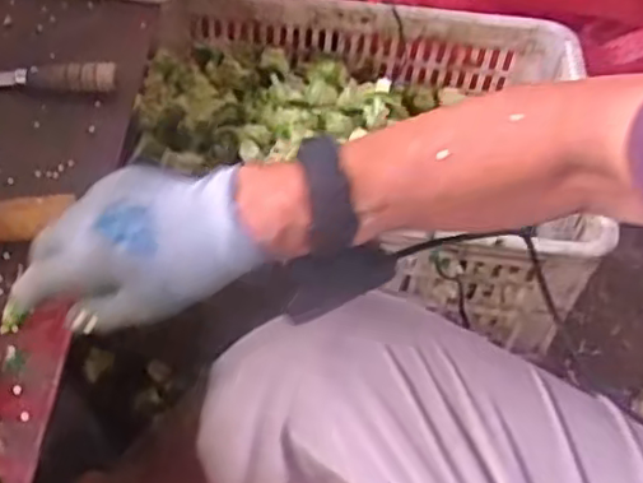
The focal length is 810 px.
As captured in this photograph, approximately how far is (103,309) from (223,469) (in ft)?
0.662

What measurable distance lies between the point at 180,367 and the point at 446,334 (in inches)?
18.84

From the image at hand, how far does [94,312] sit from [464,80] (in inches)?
27.85

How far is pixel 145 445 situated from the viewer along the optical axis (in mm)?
765

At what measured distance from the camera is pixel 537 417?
540mm

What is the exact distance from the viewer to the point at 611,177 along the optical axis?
0.478m

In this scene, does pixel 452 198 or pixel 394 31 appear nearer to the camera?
pixel 452 198

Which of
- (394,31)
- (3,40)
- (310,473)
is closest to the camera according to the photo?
(310,473)

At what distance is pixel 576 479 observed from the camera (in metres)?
0.518

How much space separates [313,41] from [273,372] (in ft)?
1.770

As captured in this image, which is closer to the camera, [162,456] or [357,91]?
[162,456]

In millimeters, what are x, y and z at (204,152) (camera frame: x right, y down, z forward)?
(-127, -97, 872)

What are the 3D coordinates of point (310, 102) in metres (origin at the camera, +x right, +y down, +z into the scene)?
(-0.014, -0.158, 0.927)

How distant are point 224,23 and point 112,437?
0.509m

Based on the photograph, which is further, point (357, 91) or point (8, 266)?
point (357, 91)

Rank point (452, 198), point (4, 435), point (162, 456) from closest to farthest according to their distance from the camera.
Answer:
point (452, 198) → point (4, 435) → point (162, 456)

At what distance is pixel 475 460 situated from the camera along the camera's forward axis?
51.9 cm

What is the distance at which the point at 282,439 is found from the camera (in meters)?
0.589

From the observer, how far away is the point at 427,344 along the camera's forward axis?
1.826ft

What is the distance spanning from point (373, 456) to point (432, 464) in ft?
0.129

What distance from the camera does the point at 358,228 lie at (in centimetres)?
47.9

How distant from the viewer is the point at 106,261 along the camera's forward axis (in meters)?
0.460

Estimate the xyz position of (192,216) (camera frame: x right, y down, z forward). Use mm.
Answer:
(-74, -15, 461)
